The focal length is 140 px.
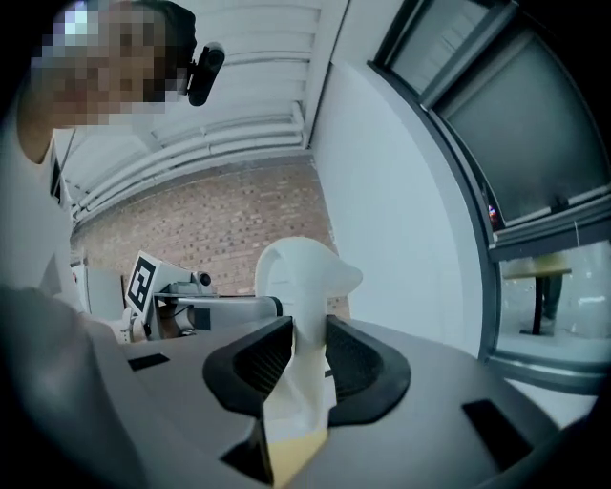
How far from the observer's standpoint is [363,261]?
105.4 cm

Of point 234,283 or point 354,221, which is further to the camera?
point 234,283

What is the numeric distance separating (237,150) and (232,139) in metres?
0.131

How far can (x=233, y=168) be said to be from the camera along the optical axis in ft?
4.914

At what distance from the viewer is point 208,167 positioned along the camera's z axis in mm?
1448

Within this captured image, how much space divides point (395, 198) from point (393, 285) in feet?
1.614

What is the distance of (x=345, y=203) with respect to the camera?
3.904ft

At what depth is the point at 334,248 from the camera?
1.508 meters

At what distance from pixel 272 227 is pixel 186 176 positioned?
132.0 cm

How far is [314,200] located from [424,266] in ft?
4.182

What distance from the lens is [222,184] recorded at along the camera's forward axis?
144.2 cm

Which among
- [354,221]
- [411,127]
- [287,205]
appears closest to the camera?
[411,127]

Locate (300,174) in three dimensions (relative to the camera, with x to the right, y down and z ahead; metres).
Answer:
(-0.064, -0.829, 1.615)

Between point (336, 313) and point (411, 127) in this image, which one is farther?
point (336, 313)

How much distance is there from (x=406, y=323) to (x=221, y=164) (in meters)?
2.286

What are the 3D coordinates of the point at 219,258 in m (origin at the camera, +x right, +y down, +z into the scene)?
(-0.860, 0.143, 1.305)

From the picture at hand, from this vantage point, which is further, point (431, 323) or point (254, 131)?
point (254, 131)

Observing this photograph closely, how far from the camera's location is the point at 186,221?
1305mm

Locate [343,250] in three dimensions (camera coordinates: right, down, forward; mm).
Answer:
(365, 66, 1374)

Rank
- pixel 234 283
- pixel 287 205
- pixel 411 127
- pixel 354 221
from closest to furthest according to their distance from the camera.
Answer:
1. pixel 411 127
2. pixel 354 221
3. pixel 234 283
4. pixel 287 205

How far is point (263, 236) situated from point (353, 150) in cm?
109.7

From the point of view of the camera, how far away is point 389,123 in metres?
0.535

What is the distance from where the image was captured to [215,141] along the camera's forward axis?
117.1 cm
